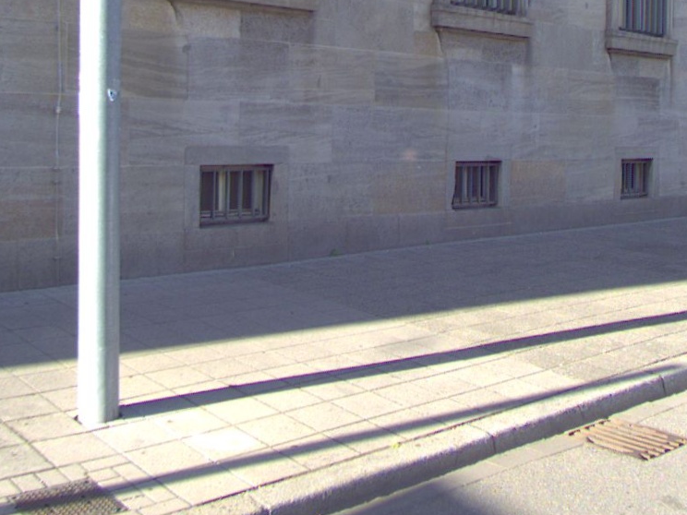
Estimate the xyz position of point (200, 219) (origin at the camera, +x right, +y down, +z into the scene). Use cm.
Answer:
(-126, -33, 811)

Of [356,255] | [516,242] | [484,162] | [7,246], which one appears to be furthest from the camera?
[484,162]

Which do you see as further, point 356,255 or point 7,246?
point 356,255

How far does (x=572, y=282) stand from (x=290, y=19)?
3.44 m

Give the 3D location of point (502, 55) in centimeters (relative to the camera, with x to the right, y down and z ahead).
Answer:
(186, -226, 1051)

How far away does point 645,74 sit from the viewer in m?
12.6

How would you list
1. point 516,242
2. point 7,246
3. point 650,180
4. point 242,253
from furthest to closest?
point 650,180 → point 516,242 → point 242,253 → point 7,246

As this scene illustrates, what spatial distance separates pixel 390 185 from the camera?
952 centimetres

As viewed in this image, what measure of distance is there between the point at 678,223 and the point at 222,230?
680 cm

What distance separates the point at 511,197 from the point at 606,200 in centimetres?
195

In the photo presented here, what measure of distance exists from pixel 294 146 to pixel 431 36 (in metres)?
2.17

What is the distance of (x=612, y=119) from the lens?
39.8ft

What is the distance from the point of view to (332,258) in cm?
869

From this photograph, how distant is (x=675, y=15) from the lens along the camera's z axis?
1287 centimetres

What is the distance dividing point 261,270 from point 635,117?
672 centimetres

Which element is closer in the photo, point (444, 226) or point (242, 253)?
point (242, 253)

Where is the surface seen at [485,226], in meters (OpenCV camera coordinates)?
(1.62, -0.35, 10.58)

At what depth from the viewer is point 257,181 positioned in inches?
337

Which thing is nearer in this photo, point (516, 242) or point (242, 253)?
point (242, 253)

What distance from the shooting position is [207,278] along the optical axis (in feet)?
25.2

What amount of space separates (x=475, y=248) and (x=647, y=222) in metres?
3.70

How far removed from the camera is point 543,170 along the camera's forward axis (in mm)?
11203

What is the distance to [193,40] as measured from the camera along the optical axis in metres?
7.78
